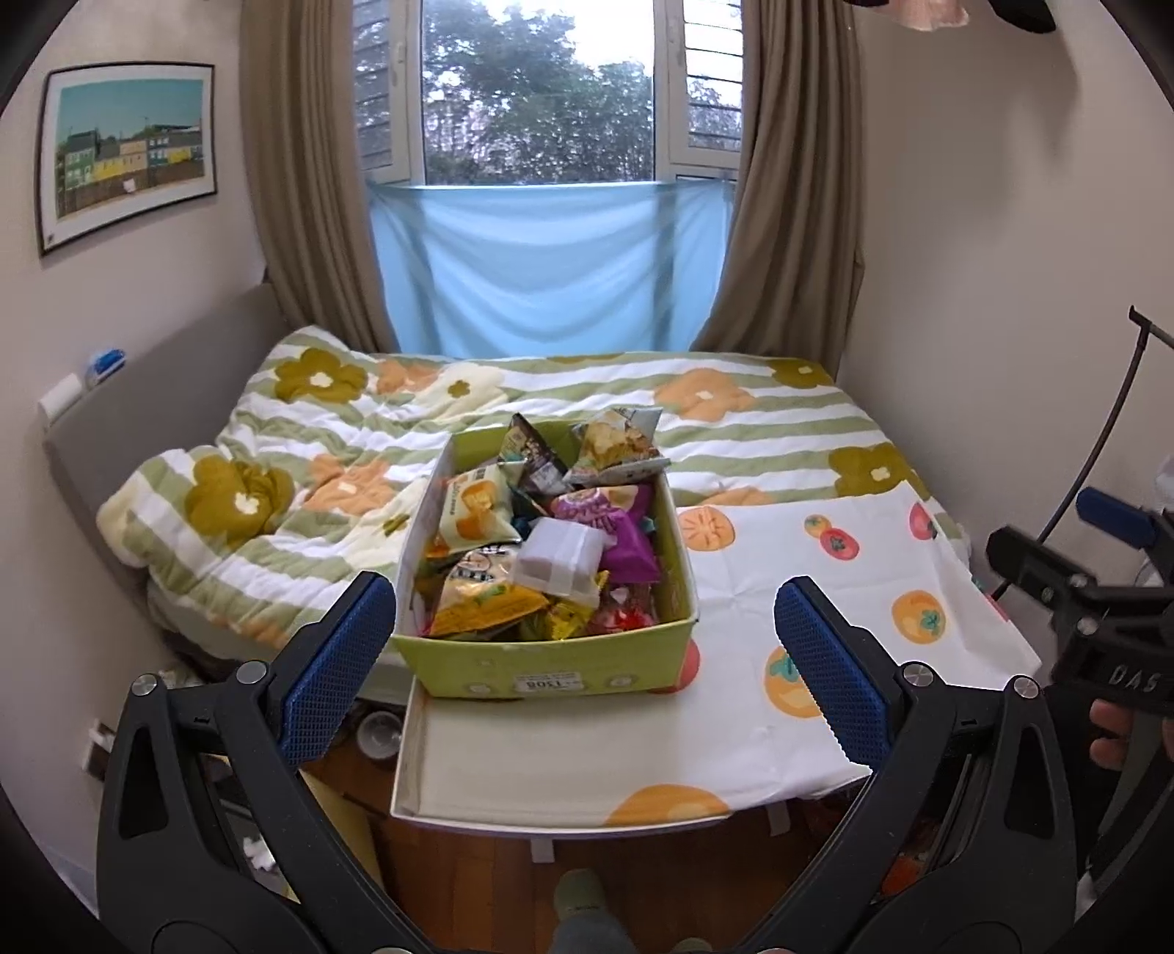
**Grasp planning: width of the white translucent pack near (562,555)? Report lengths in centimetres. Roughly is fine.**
Somewhere near 7 cm.

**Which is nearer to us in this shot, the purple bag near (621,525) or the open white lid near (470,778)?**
That's the open white lid.

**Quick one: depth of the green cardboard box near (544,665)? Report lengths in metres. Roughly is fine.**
Close to 0.32 m.

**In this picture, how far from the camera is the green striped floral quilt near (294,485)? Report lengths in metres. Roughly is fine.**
That's 0.86 m.

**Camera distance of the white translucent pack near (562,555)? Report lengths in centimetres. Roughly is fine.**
Estimated at 35 cm.

